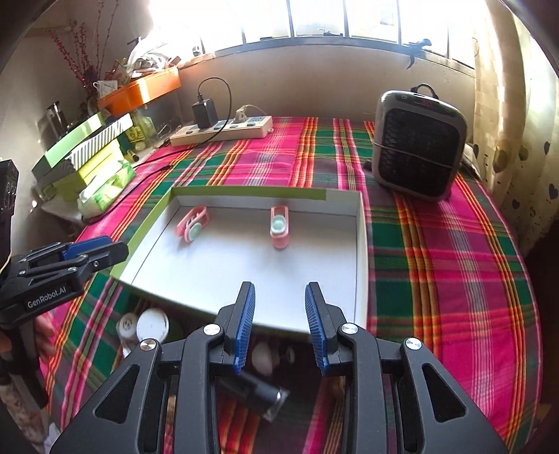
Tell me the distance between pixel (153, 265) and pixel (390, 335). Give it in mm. 251
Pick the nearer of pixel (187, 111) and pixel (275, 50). pixel (275, 50)
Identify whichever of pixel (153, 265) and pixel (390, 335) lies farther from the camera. pixel (153, 265)
